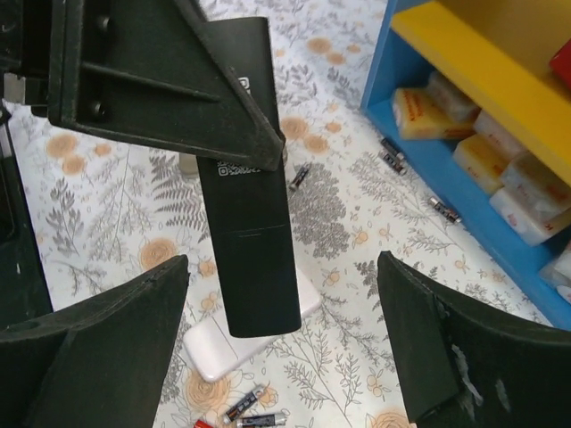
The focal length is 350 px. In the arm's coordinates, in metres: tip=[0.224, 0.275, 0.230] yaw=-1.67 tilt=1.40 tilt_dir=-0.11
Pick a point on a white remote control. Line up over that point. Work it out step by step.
White remote control: at (217, 352)
Spot straight below the gripper: (281, 282)
Offset right in the picture ≈ -0.057 m
Offset up in the picture ≈ -0.005 m
Picture right, in the arm's axes = (cos(yaw), sin(yaw)) = (cos(-1.67), sin(-1.67)) = (-0.099, -0.995)
Picture up, in the arm's axes = (-sin(yaw), cos(yaw)) = (0.995, -0.099)
Move = offset right × picture right + offset up × picture up = -0.057 × (-0.099, -0.995) + (-0.005) × (0.995, -0.099) = (0.001, 0.057) m
Target = tip + move = (0.224, 0.275) + (0.001, 0.057) = (0.225, 0.332) m
Distance to move = √(0.001² + 0.057²) = 0.057 m
Lined up before the move (within 0.02 m)? 0.057 ≥ 0.02, so no
